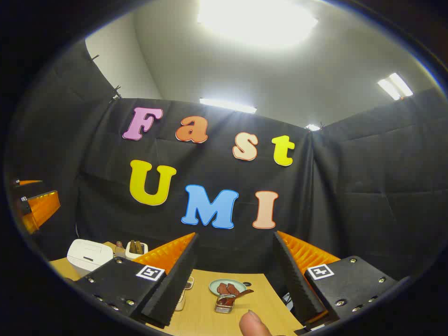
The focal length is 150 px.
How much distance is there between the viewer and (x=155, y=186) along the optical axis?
2.918 feet

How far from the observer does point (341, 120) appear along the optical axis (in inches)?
34.51

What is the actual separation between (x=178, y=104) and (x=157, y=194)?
0.785 metres

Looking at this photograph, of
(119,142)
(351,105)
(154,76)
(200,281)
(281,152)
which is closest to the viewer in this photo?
(200,281)

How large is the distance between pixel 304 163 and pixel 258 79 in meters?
1.920

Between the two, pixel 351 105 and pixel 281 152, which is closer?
pixel 281 152

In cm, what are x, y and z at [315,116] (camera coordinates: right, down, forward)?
(186.3, -123.2, 251.8)

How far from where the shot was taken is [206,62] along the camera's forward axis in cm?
185.2

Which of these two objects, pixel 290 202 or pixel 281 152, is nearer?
pixel 290 202

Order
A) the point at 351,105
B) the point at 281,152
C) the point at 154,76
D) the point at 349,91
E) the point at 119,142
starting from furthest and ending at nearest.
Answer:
the point at 154,76 > the point at 351,105 > the point at 349,91 > the point at 281,152 > the point at 119,142

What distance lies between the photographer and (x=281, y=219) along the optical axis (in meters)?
0.920

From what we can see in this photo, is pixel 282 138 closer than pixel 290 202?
No

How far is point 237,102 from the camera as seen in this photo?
109.56 inches

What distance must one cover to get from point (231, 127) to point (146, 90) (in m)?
2.331

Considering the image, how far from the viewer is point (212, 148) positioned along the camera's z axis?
3.362 ft

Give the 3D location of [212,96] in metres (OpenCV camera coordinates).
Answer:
(-0.249, -1.610, 2.699)

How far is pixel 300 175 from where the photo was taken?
102.7 cm

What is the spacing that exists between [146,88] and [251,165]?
8.676 ft

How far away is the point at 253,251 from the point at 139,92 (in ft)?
10.002

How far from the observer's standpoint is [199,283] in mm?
582

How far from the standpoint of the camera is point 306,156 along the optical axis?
1.084 metres

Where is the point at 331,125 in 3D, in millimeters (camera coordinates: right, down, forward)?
(876, -409, 975)

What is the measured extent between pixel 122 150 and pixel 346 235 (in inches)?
60.10
